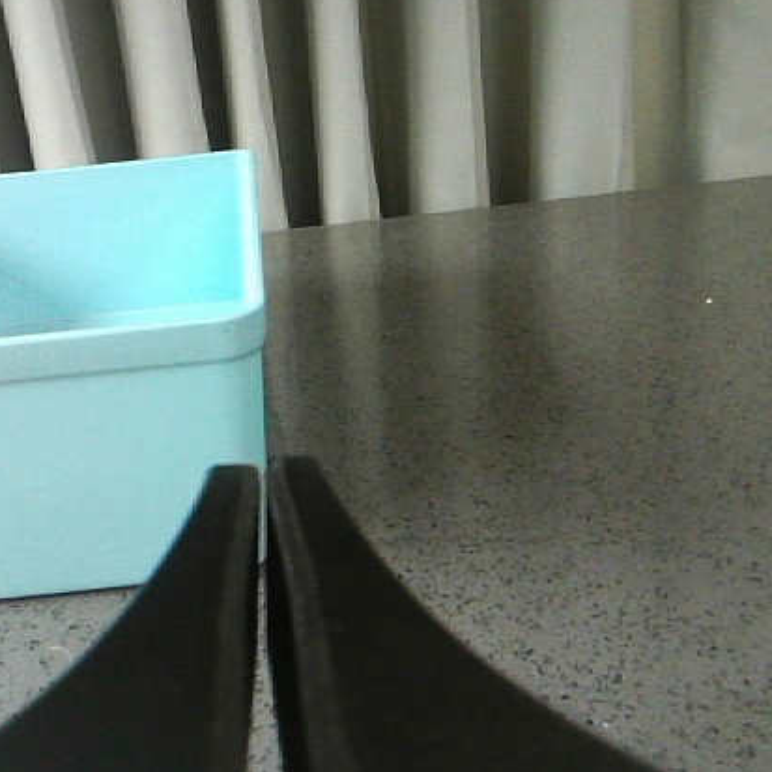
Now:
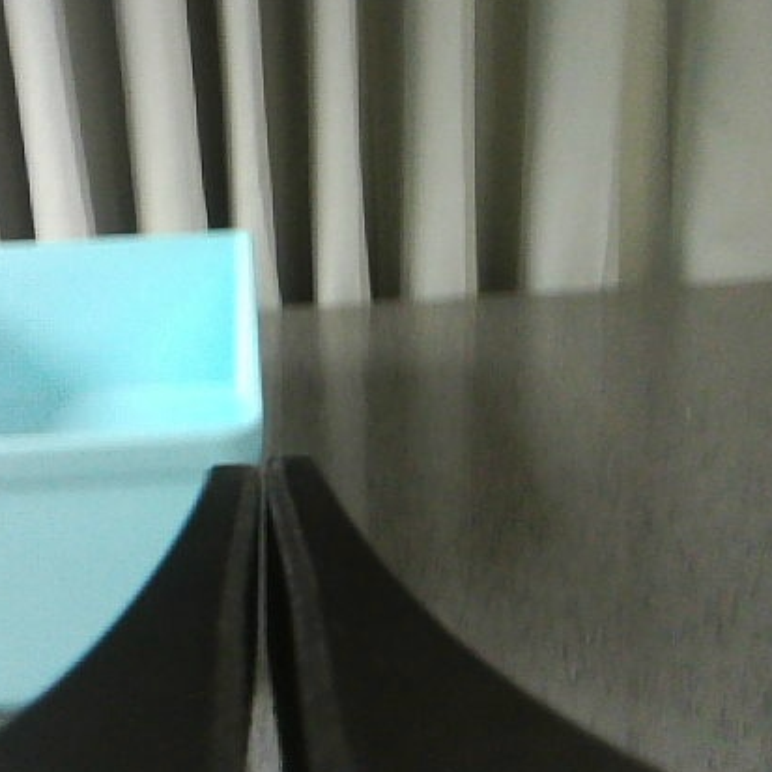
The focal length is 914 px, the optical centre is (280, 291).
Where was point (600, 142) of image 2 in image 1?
[610, 37]
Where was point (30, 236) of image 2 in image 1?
[31, 169]
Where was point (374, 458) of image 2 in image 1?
[388, 357]
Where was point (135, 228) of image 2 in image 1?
[135, 158]
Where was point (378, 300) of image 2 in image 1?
[387, 216]
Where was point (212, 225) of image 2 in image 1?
[214, 147]
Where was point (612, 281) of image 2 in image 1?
[627, 183]
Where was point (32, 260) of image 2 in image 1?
[30, 188]
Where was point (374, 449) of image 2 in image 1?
[387, 349]
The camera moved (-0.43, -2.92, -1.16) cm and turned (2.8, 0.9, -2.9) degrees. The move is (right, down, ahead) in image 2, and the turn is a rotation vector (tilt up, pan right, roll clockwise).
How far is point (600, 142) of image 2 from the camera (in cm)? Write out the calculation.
Match in image 1: (610, 37)
Lens distortion: small
With the camera's turn undone = (610, 37) rotated by (-2.8, -0.9, 2.9) degrees = (601, 102)
Parallax in y = 102 - 142 = -40 px
Pixels from centre = 102 - 291 = -189 px
Depth = (focal length * move down - pixels from centre * move ahead) / parallax = (914 * (-2.92) - (-189) * (-1.16)) / (-40) = (-2668.88 - 219.24) / (-40) = -2888.12 / (-40) = 72.2 cm
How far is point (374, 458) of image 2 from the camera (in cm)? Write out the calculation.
Match in image 1: (388, 357)
Lens distortion: small
With the camera's turn undone = (388, 357) rotated by (-2.8, -0.9, 2.9) degrees = (369, 407)
Parallax in y = 407 - 458 = -51 px
Pixels from centre = 407 - 291 = 116 px
Depth = (focal length * move down - pixels from centre * move ahead) / parallax = (914 * (-2.92) - 116 * (-1.16)) / (-51) = (-2668.88 - (-134.56)) / (-51) = -2534.32 / (-51) = 49.7 cm
